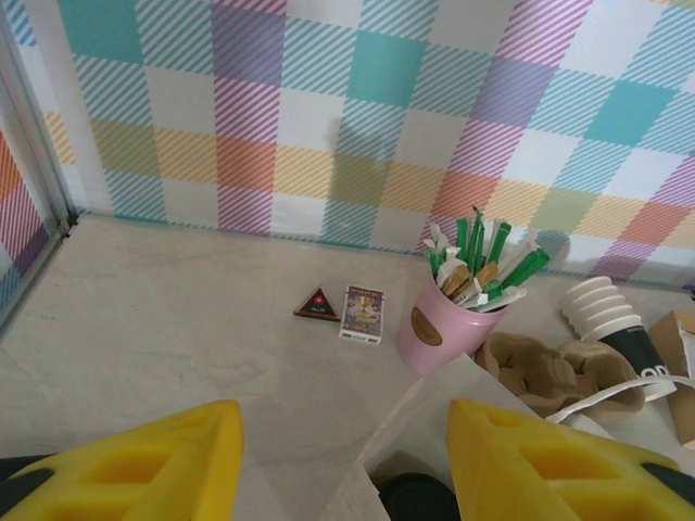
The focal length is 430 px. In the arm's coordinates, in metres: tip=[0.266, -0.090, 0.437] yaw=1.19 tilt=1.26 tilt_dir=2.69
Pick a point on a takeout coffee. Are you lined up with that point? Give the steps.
Takeout coffee: pixel (419, 502)
Going straight down, the gripper lands: below the picture
Offset right in the picture ≈ 0.117 m
Offset up in the picture ≈ 0.067 m
Picture right, in the arm's axes = (cos(yaw), sin(yaw)) = (cos(1.19), sin(1.19)) = (0.372, 0.928)
Picture up, in the arm's axes = (-sin(yaw), cos(yaw)) = (-0.928, 0.372)
Move = offset right · picture right + offset up · picture up = 0.117 · (0.372, 0.928) + 0.067 · (-0.928, 0.372) = (-0.019, 0.134) m
Target = tip + move = (0.266, -0.090) + (-0.019, 0.134) = (0.247, 0.044) m
Distance to move = √((-0.019)² + 0.134²) = 0.135 m
Lined up (within 0.02 m)? 0.135 ≥ 0.02, so no
